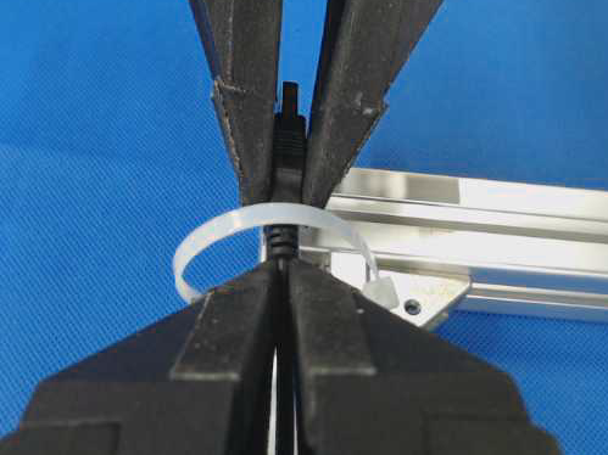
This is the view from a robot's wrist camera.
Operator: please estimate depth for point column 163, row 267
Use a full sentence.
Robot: The range from the camera to point column 163, row 267 is 23.3 cm.
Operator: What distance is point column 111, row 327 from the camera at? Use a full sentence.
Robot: The distance between the lens and point column 111, row 327 is 22.1 cm.
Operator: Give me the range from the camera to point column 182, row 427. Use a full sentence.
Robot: Point column 182, row 427 lies at roughly 8.1 cm from the camera.
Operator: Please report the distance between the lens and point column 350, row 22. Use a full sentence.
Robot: Along the camera's viewing axis, point column 350, row 22 is 13.1 cm out.
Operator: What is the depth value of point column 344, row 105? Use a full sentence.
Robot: The camera sees point column 344, row 105 at a depth of 14.0 cm.
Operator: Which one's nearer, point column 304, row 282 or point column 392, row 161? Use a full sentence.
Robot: Of point column 392, row 161 and point column 304, row 282, the one nearer the lens is point column 304, row 282.
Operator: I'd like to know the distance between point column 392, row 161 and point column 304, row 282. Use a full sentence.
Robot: The real-world distance between point column 392, row 161 and point column 304, row 282 is approximately 13.6 cm.
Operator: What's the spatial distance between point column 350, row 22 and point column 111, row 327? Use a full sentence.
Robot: The Euclidean distance from point column 350, row 22 to point column 111, row 327 measures 12.6 cm.
